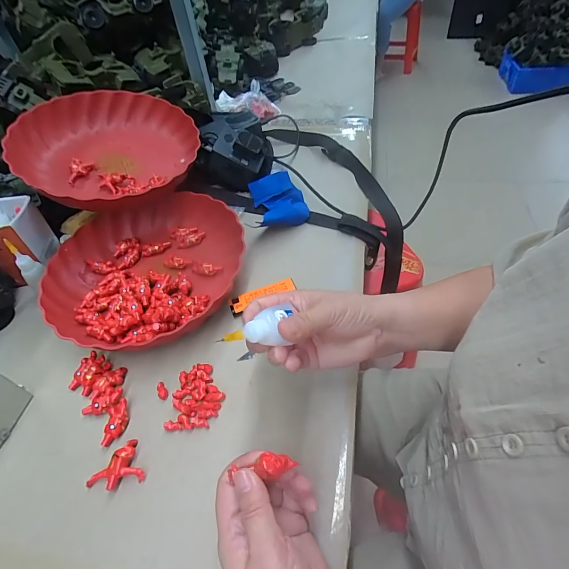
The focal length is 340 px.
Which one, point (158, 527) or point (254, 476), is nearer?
point (254, 476)

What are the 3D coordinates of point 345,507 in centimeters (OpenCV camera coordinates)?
(4.9, 18.4, 28.2)

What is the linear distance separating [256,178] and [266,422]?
1.205ft

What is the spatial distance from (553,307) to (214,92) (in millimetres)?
844

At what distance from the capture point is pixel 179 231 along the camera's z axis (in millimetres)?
486

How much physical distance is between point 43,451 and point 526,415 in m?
0.396

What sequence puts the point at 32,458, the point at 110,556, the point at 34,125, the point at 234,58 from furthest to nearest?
the point at 234,58 → the point at 34,125 → the point at 32,458 → the point at 110,556

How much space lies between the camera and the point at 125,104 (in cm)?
54.4

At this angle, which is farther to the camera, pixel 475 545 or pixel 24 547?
pixel 24 547

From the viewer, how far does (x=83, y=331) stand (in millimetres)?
387

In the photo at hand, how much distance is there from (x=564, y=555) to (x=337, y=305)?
0.185 meters

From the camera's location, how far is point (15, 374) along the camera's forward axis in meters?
0.370

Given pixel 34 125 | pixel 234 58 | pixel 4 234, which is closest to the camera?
pixel 4 234

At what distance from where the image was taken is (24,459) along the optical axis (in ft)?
1.024

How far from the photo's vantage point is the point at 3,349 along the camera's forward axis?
394mm

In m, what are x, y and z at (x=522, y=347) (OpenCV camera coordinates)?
(0.153, 0.041, 0.225)

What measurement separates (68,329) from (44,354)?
0.151ft

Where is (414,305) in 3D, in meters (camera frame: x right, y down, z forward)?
(0.121, 0.020, 0.325)

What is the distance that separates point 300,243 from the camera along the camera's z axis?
1.562 feet

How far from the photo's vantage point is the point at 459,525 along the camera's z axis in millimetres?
243

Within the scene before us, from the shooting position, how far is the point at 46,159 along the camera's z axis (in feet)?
1.594

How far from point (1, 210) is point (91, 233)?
10.9cm

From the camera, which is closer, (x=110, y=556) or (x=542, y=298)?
(x=542, y=298)
